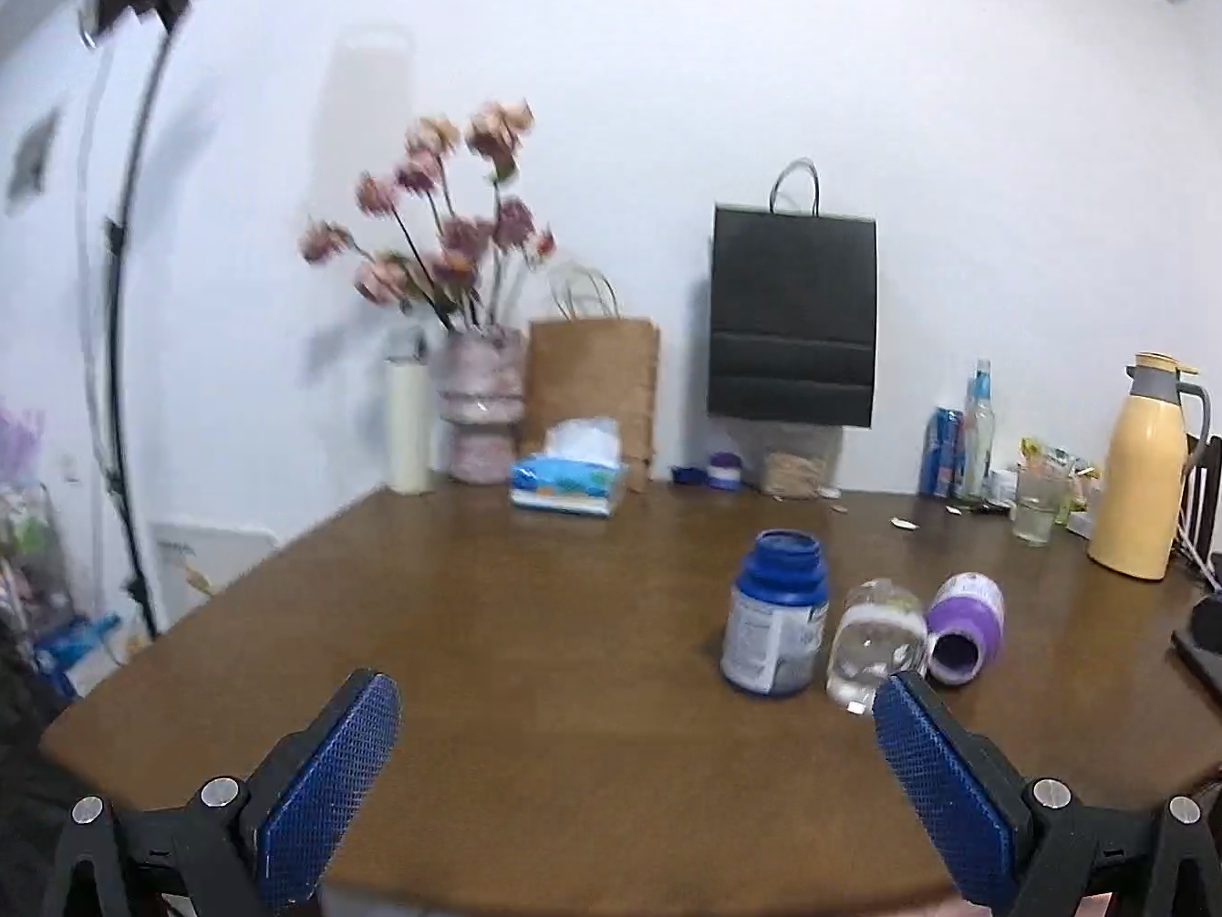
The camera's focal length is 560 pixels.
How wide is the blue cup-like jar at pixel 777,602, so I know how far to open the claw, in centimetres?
roughly 6.0 centimetres
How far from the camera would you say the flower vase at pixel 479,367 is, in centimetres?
roughly 80.1 centimetres
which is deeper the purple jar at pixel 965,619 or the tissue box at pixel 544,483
the tissue box
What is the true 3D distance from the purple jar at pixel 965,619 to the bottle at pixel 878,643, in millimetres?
roughly 78 millimetres
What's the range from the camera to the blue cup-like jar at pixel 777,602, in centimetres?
roughly 32.9 centimetres
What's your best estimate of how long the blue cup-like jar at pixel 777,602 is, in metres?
roughly 0.107 metres
